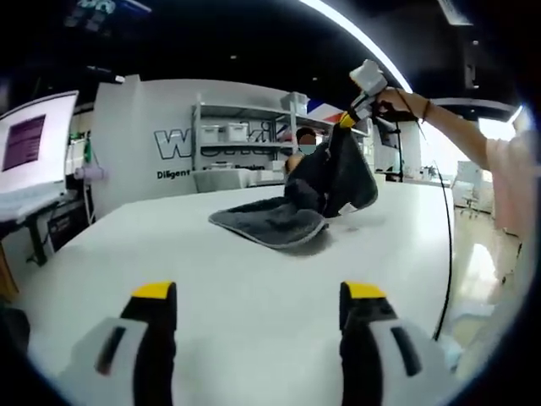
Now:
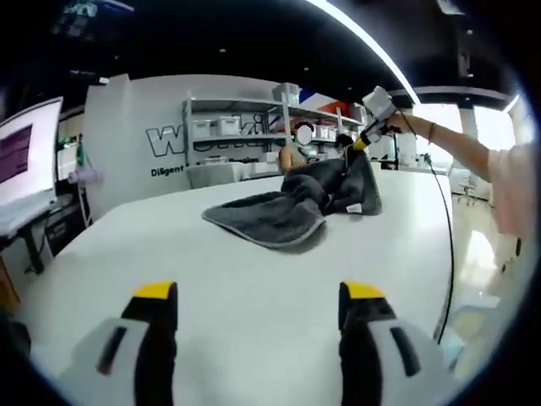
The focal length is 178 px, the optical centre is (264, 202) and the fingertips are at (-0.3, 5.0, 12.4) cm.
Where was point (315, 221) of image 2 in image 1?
[320, 221]
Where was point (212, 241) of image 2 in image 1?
[216, 242]
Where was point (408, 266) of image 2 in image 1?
[409, 271]
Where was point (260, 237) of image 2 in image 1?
[266, 238]
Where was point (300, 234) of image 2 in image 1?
[307, 233]
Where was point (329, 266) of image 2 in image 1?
[332, 269]
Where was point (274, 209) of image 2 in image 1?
[279, 214]
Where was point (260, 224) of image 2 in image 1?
[266, 227]
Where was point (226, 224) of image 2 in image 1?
[231, 227]
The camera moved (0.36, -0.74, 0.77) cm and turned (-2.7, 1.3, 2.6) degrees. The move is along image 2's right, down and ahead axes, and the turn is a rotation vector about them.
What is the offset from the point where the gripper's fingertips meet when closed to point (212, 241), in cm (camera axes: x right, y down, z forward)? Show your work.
Same point in image 1: (216, 242)
Lens distortion: small
With the camera's turn undone = (216, 242) rotated by (2.7, -1.3, -2.6) degrees = (214, 236)
Shift in y = 236 - 241 = -5 px, too small to triangulate
Estimated depth ~ 29.6 cm
Right of the camera ~ -9.0 cm
Down from the camera ~ 6.8 cm
From the fingertips = (right, down, depth) - fingertips = (-9.0, 6.8, 29.6) - (-0.3, 5.0, 12.4) = (-8.7, 1.8, 17.2) cm
Is that point where the fingertips would close? no
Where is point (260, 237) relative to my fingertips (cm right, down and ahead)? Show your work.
Same point in image 1: (266, 238)
Lens distortion: small
With the camera's turn undone = (266, 238) rotated by (2.7, -1.3, -2.6) degrees = (263, 229)
Shift in y = 229 - 237 = -8 px, too small to triangulate
Estimated depth ~ 28.2 cm
Right of the camera = (x - centre x) * depth / focal length = (260 - 264) * 28.2 / 178 = -0.6 cm
Down from the camera = (y - centre y) * depth / focal length = (237 - 202) * 28.2 / 178 = 5.5 cm
From the fingertips = (right, down, depth) - fingertips = (-0.6, 5.5, 28.2) - (-0.3, 5.0, 12.4) = (-0.3, 0.5, 15.8) cm
Is that point where the fingertips would close? no
